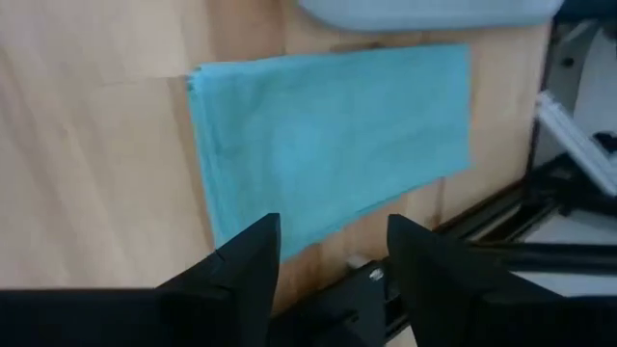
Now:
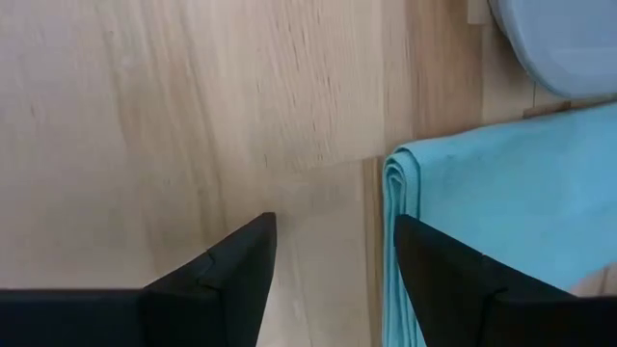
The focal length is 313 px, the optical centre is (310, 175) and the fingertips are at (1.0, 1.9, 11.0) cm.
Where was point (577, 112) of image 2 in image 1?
[380, 49]
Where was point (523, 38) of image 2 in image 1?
out of view
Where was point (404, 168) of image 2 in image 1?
[197, 84]
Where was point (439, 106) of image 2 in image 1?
[242, 35]
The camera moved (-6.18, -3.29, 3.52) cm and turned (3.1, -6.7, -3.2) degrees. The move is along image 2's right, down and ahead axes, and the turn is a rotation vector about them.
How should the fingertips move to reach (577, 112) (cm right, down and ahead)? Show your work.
Match in image 1: (380, 49)
Lens distortion: small
Corrected for the turn = (380, 49) rotated by (-3.1, 6.7, 3.2) degrees = (424, 69)
Disparity in x = 424 − 577 = -153 px
Pixels from centre = 424 − 310 = 114 px
Depth = (focal length × move right − pixels from centre × move ahead) / disparity = (313 × (-6.18) − 114 × 3.52) / (-153) = (-1934.34 − 401.28) / (-153) = -2335.62 / (-153) = 15.3 cm
Right of the camera ≈ 13.3 cm
Down from the camera ≈ -3.1 cm
From the fingertips = (right, down, depth) − fingertips = (13.3, -3.1, 15.3) − (1.0, 1.9, 11.0) = (12.3, -5.0, 4.3) cm
Would the fingertips close on that exact spot? no
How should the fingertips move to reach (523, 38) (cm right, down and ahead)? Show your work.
Match in image 1: out of view, so can't triangulate
Depth by eye ≈ 10.4 cm
Right of the camera = (x − centre x) × depth / focal length = (523 − 310) × 10.4 / 313 = 7.1 cm
Down from the camera = (y − centre y) × depth / focal length = (38 − 175) × 10.4 / 313 = -4.6 cm
From the fingertips = (right, down, depth) − fingertips = (7.1, -4.6, 10.4) − (1.0, 1.9, 11.0) = (6.1, -6.5, -0.6) cm
Would the fingertips close on that exact spot? no
